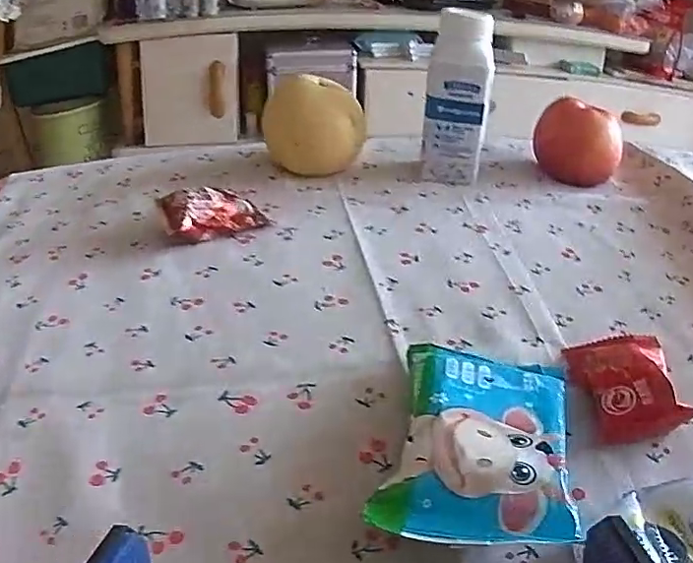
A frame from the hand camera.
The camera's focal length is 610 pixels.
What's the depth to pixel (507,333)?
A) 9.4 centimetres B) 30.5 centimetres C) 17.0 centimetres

B

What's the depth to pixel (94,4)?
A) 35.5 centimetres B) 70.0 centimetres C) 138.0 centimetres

C

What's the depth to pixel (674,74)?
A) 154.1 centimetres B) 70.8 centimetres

A

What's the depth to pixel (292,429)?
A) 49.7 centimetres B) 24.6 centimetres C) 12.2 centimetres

B

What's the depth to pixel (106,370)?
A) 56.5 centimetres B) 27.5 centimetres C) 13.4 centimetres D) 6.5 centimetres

B

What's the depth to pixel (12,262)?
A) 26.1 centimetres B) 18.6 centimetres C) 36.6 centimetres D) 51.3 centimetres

C

